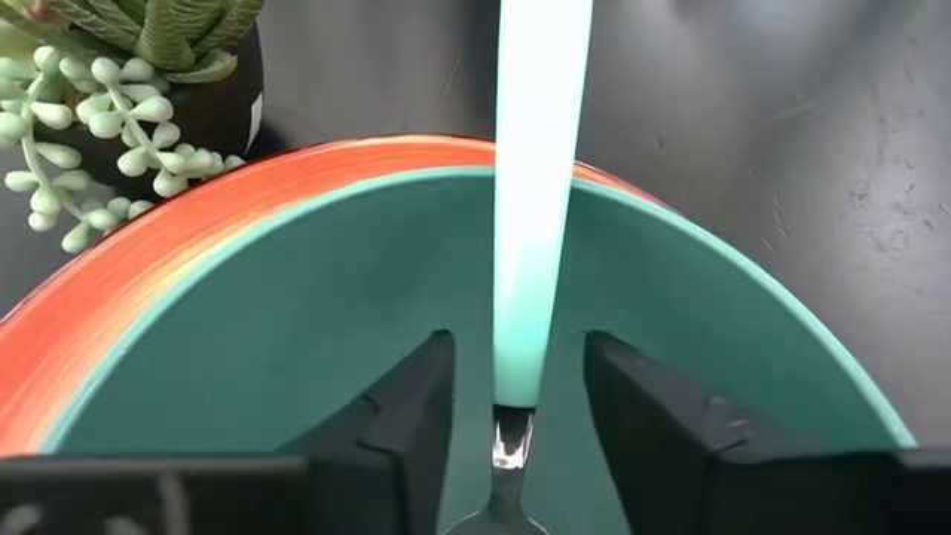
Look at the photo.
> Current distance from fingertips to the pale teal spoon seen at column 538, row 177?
Roughly 4.3 cm
